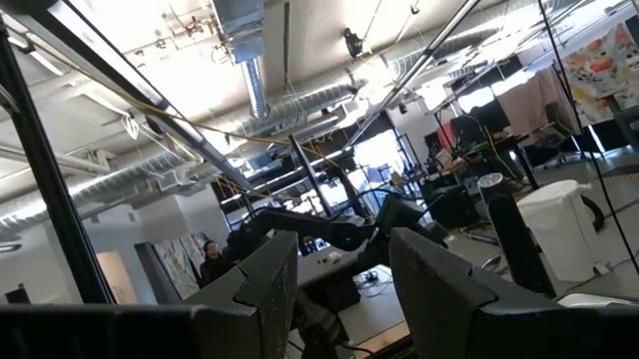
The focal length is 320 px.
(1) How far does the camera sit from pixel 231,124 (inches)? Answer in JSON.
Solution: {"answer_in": 177.7}
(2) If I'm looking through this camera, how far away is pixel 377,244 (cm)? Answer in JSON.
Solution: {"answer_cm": 59.8}
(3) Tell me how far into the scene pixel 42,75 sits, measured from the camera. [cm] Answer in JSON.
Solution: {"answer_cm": 254.6}
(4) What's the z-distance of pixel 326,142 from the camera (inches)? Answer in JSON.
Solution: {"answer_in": 222.9}
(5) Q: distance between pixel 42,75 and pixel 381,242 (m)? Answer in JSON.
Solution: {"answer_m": 3.169}
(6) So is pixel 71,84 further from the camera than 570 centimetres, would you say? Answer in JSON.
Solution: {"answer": false}
